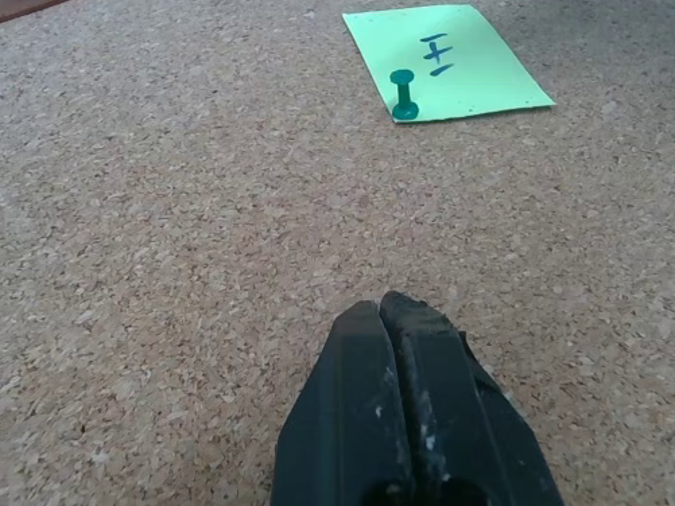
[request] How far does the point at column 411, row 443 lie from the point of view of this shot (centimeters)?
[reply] 6.3 centimeters
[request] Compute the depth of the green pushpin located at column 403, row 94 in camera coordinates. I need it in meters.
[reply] 0.162 meters
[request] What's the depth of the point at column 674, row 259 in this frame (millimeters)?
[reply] 121 millimeters
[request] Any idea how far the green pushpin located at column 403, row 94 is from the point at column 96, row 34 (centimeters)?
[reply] 11.9 centimeters
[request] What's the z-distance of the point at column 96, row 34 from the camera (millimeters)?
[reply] 197 millimeters
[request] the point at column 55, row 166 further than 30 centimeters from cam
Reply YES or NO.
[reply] NO
